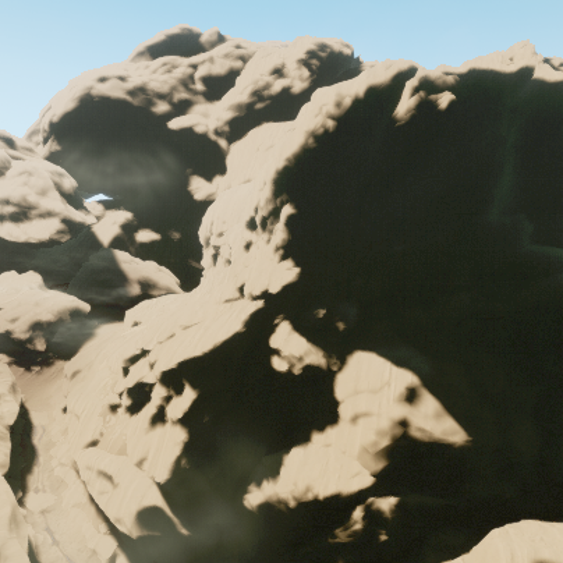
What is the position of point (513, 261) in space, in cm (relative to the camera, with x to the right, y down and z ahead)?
(2176, -217, 4578)

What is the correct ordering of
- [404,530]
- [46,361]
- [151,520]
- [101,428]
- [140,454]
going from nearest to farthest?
[404,530] < [151,520] < [140,454] < [101,428] < [46,361]

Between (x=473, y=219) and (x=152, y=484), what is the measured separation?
3653cm

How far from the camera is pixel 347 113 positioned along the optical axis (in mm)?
38501

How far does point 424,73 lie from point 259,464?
34949 millimetres

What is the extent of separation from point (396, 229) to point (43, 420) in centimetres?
4401

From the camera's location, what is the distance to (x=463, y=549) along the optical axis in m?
34.5

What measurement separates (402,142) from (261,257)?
17.0m

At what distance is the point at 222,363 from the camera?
39.2 metres

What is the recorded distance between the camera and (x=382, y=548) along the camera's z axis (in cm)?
3388

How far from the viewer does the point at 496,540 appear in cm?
2920

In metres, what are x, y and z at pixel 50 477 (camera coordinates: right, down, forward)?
(-23.05, 19.35, 43.15)

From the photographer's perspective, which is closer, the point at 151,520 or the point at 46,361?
the point at 151,520

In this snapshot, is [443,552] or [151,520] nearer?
[443,552]

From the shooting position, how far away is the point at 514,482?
121 feet

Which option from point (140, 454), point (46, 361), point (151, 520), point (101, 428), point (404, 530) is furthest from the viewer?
point (46, 361)

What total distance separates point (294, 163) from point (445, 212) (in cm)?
1421

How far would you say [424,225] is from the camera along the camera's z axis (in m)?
42.8

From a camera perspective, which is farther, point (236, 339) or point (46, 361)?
point (46, 361)

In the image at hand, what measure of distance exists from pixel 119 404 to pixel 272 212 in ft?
85.5

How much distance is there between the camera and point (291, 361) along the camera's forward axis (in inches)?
1505

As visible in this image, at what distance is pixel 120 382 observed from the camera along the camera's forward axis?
158 feet

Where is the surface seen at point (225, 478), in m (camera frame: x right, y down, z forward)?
(-4.83, 15.91, 37.20)
